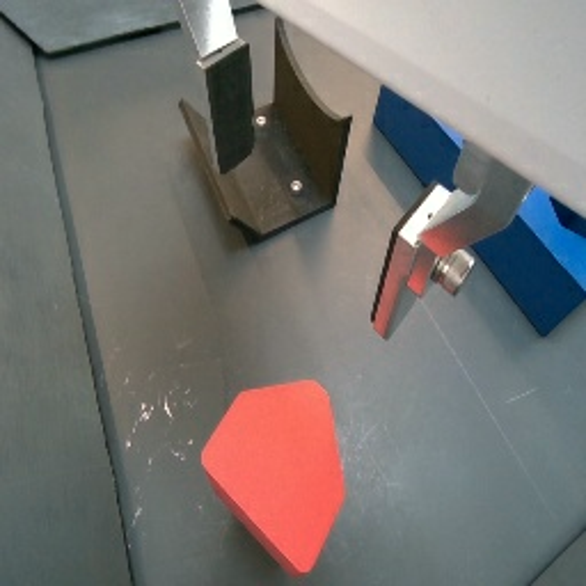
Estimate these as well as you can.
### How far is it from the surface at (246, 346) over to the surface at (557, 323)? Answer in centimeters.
24 centimeters

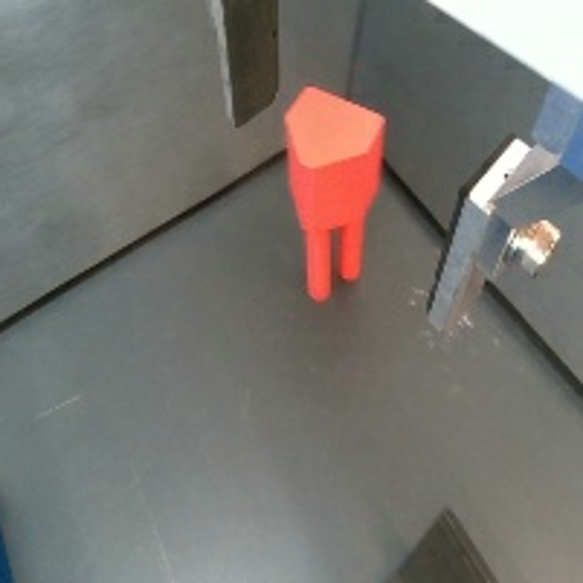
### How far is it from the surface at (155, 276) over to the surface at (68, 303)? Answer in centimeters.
6 centimeters

